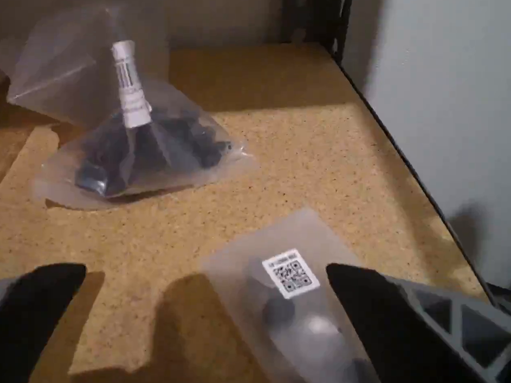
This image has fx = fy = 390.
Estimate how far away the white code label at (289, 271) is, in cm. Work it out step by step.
True size ≈ 1.5 cm
Endpoints: (278, 254), (303, 292)
Apparent size = √((303 − 278)² + (292 − 254)²) = 45 px
Depth = focal length × true size ÷ apparent size = 390 × 1.5 ÷ 45 = 13.0 cm
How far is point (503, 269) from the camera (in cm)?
58.7
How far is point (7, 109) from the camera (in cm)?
24.1
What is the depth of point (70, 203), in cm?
16.9
